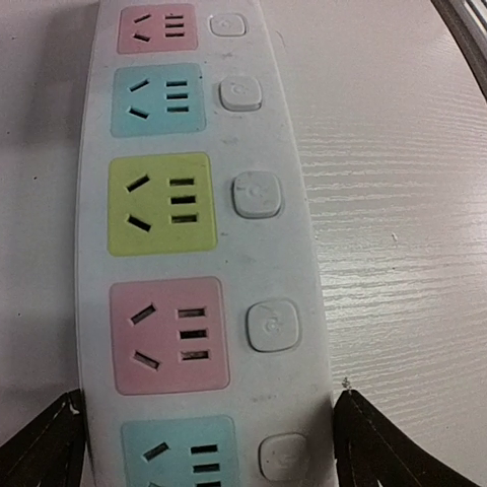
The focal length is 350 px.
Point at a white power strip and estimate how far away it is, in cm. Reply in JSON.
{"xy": [205, 375], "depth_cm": 9.5}
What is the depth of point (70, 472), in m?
0.077
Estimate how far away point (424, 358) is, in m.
0.127
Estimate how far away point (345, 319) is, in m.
0.131
